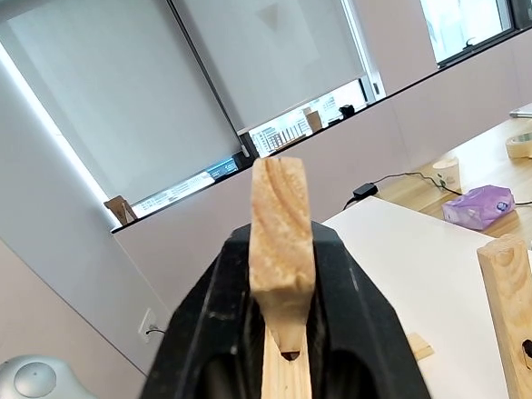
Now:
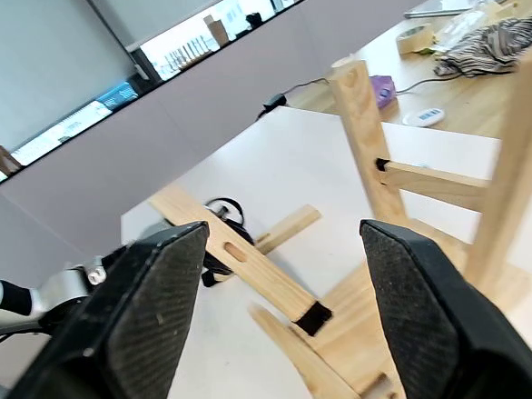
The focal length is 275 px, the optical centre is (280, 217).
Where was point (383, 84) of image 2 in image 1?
[500, 197]
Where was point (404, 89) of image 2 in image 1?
[525, 202]
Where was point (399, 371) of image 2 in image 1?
on the gripper
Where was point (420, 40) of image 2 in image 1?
out of view
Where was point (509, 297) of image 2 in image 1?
out of view
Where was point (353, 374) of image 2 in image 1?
out of view
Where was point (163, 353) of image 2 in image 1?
on the gripper
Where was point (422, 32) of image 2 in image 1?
out of view
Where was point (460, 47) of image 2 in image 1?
out of view
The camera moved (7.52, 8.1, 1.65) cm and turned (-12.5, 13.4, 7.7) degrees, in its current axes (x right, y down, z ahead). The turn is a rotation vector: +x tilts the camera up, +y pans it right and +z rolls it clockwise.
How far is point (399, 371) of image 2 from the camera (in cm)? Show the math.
Match in image 1: it moves with the camera, so can't triangulate
Depth by eye ~ 7.5 cm
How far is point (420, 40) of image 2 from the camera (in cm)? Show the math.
Match in image 1: out of view, so can't triangulate
Depth by eye ~ 90.0 cm
